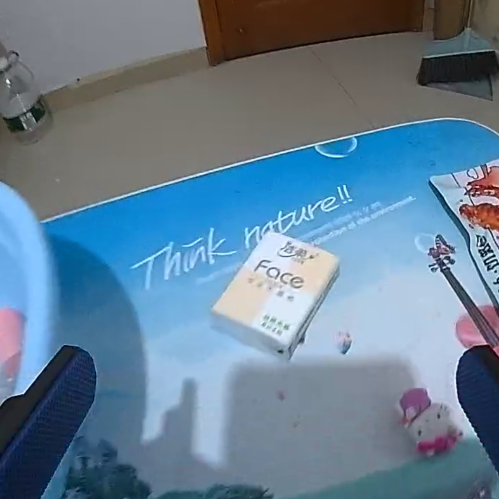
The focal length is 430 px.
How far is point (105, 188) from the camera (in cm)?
115.0
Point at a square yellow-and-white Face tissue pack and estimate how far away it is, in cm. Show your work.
Location: (270, 300)
Edge pixels: (239, 271), (314, 313)
Span in pixels = sqrt((314 - 239)**2 + (313 - 271)**2) = 86 px
True span ~ 4.7 cm
Distance = focal length * true span / span in pixels = 430 * 4.7 / 86 = 23.5 cm
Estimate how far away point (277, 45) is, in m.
1.543
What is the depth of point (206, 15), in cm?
138.0
